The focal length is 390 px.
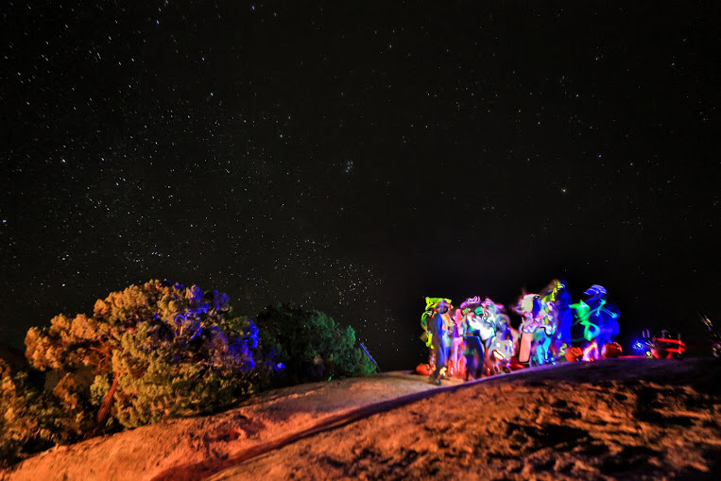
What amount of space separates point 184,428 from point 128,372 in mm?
2503

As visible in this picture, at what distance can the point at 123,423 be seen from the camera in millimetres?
9125

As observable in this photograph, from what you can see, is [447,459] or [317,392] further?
[317,392]

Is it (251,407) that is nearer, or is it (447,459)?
(447,459)

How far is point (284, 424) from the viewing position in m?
7.92

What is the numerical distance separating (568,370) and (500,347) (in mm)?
8145

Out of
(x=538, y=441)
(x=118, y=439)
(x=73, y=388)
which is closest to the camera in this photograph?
(x=538, y=441)

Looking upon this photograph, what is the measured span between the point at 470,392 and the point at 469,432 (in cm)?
158

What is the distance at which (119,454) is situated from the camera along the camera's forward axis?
7.60 m

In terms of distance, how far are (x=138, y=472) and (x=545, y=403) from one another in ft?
22.7

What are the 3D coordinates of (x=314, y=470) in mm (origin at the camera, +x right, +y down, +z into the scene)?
(-532, 2639, 4449)

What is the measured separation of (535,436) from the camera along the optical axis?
12.9 feet

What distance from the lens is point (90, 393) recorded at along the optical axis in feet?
33.1

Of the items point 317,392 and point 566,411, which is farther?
point 317,392

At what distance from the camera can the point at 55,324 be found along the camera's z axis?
1015 cm

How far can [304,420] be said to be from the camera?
7953 millimetres

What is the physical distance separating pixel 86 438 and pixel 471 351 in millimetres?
10356

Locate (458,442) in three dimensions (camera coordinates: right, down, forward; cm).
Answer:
(106, 219, 419)

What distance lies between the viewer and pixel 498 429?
4262 mm

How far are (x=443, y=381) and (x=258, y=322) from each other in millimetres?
8875

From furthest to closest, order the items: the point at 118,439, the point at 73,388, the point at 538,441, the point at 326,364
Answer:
the point at 326,364
the point at 73,388
the point at 118,439
the point at 538,441

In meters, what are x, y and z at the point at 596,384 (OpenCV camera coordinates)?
(2.99, 1.82, 4.90)

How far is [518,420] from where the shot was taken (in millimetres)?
4363
